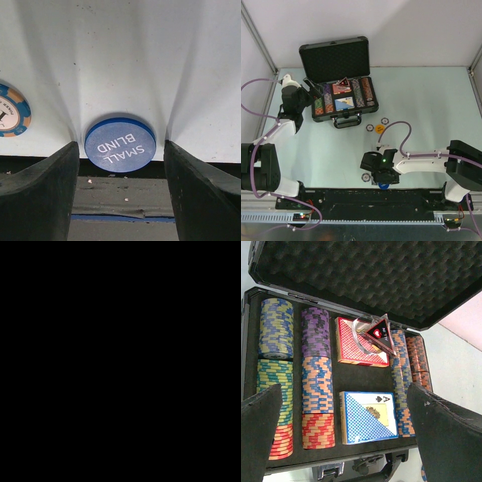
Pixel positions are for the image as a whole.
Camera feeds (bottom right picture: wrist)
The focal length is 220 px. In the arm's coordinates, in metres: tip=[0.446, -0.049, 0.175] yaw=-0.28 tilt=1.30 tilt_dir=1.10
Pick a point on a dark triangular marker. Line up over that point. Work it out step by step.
Dark triangular marker: pixel (381, 334)
Spot straight below the gripper: (289, 408)
Offset right in the picture ≈ 0.126 m
Offset up in the picture ≈ 0.119 m
Picture right, in the arm's axes = (cos(yaw), sin(yaw)) = (cos(-0.28), sin(-0.28)) = (0.961, -0.276)
Picture up, in the arm's axes = (-sin(yaw), cos(yaw)) = (0.276, 0.961)
Move = offset right × picture right + offset up × picture up = 0.126 × (0.961, -0.276) + 0.119 × (0.276, 0.961) = (0.154, 0.080) m
Target = tip + move = (0.446, -0.049) + (0.154, 0.080) = (0.600, 0.031) m
Length of the move = √(0.154² + 0.080²) = 0.174 m
Lined up before moving (within 0.02 m)? 0.174 ≥ 0.02, so no
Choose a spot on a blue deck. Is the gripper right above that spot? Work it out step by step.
Blue deck: pixel (368, 416)
Spot straight below the gripper: (289, 408)
Offset right in the picture ≈ 0.109 m
Offset up in the picture ≈ -0.001 m
Picture right, in the arm's axes = (cos(yaw), sin(yaw)) = (cos(-0.28), sin(-0.28)) = (0.961, -0.276)
Picture up, in the arm's axes = (-sin(yaw), cos(yaw)) = (0.276, 0.961)
Move = offset right × picture right + offset up × picture up = 0.109 × (0.961, -0.276) + (-0.001) × (0.276, 0.961) = (0.104, -0.031) m
Target = tip + move = (0.446, -0.049) + (0.104, -0.031) = (0.550, -0.080) m
Length of the move = √(0.104² + (-0.031)²) = 0.109 m
Lined up (within 0.02 m)? 0.109 ≥ 0.02, so no
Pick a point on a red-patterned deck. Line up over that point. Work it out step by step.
Red-patterned deck: pixel (352, 344)
Spot straight below the gripper: (289, 408)
Offset right in the picture ≈ 0.084 m
Offset up in the picture ≈ 0.099 m
Picture right, in the arm's axes = (cos(yaw), sin(yaw)) = (cos(-0.28), sin(-0.28)) = (0.961, -0.276)
Picture up, in the arm's axes = (-sin(yaw), cos(yaw)) = (0.276, 0.961)
Move = offset right × picture right + offset up × picture up = 0.084 × (0.961, -0.276) + 0.099 × (0.276, 0.961) = (0.108, 0.072) m
Target = tip + move = (0.446, -0.049) + (0.108, 0.072) = (0.554, 0.023) m
Length of the move = √(0.108² + 0.072²) = 0.130 m
Lined up before moving (within 0.02 m)? 0.130 ≥ 0.02, so no
